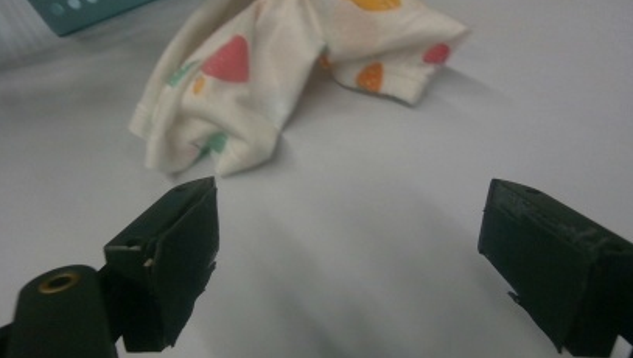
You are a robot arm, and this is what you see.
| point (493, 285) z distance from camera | 14 cm. |
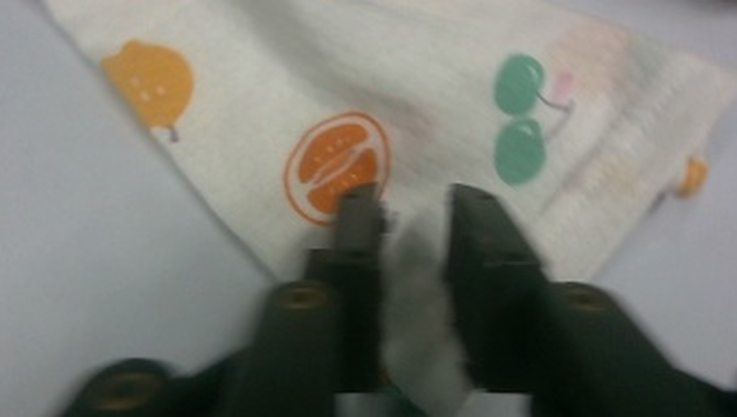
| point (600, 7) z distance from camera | 16 cm. |
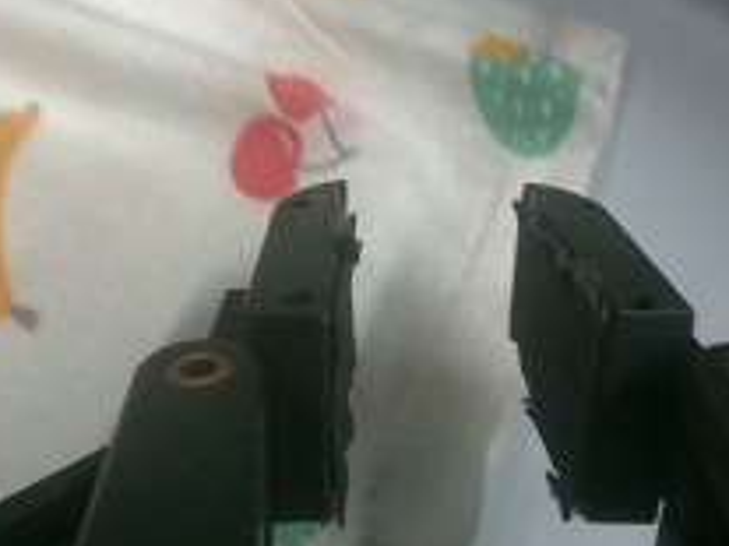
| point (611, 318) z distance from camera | 7 cm. |
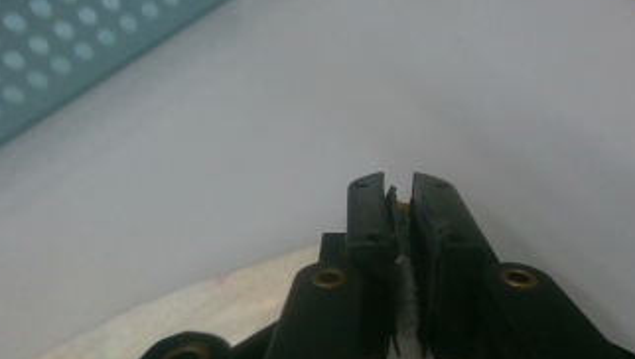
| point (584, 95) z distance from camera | 18 cm. |
